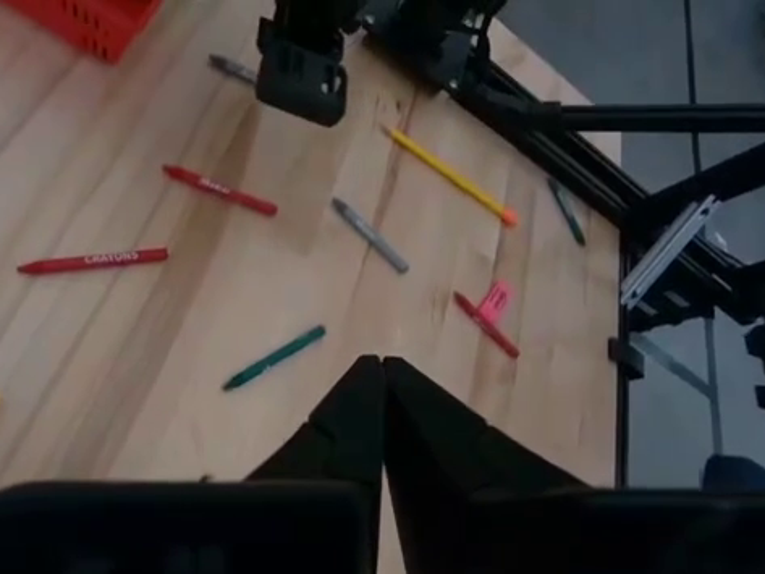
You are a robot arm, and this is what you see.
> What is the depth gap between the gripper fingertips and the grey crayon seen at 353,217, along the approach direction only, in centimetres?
34.2 cm or so.
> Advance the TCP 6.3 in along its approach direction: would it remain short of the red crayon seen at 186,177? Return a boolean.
True
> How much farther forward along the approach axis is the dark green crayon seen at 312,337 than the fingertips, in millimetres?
258 mm along the approach axis.
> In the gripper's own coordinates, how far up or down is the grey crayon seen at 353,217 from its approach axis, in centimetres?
Move 3.4 cm down.
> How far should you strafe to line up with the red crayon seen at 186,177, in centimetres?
From here, 12.1 cm left.
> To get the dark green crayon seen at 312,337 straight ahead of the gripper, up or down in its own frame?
Move the gripper down.
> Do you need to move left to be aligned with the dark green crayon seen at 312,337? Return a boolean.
True
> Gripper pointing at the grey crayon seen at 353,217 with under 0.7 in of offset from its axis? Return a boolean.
False
